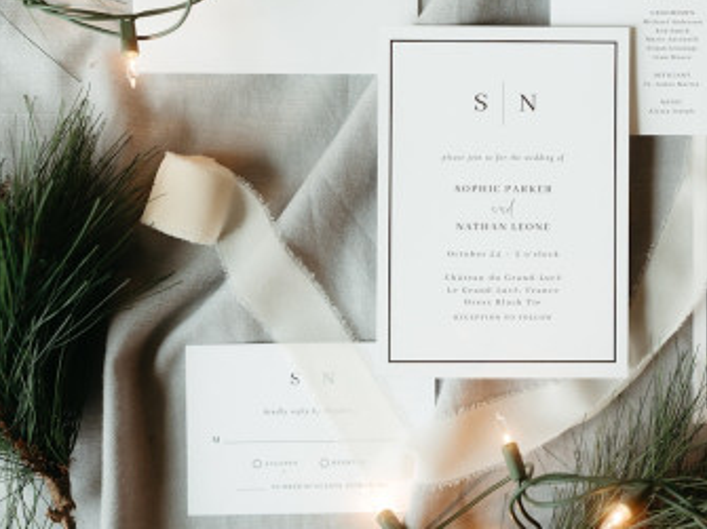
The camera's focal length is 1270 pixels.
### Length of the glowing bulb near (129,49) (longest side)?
approximately 1.3 inches

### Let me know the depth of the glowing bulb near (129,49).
approximately 24.7 inches

